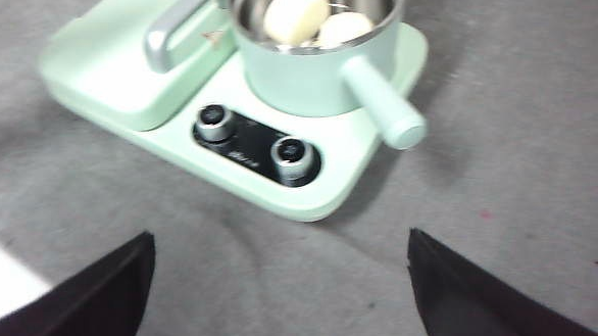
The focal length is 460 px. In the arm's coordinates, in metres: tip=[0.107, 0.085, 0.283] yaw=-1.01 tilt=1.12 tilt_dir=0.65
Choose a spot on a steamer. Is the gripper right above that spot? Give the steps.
Steamer: pixel (312, 35)
Going straight down, the gripper lands: below the image
Error right in the image ≈ 0.004 m
Error up in the image ≈ 0.303 m
Image right, in the arm's axes = (cos(yaw), sin(yaw)) = (cos(-1.01), sin(-1.01)) = (0.532, -0.847)
Image up, in the arm's axes = (-sin(yaw), cos(yaw)) = (0.847, 0.532)
Move = error right * image right + error up * image up = 0.004 * (0.532, -0.847) + 0.303 * (0.847, 0.532) = (0.259, 0.158) m
Target = tip + move = (0.107, 0.085) + (0.259, 0.158) = (0.366, 0.243) m
Length of the move = sqrt(0.259^2 + 0.158^2) = 0.303 m
Lined up (within 0.02 m)? 0.303 >= 0.02, so no
